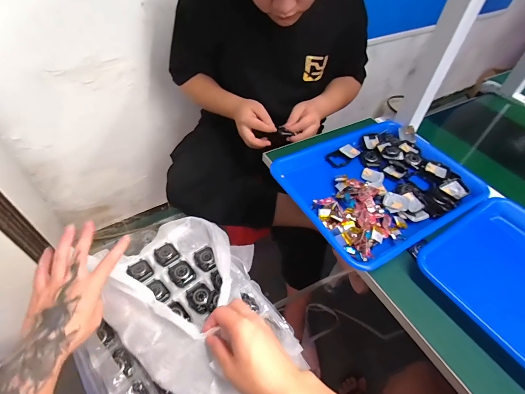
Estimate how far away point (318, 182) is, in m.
0.519
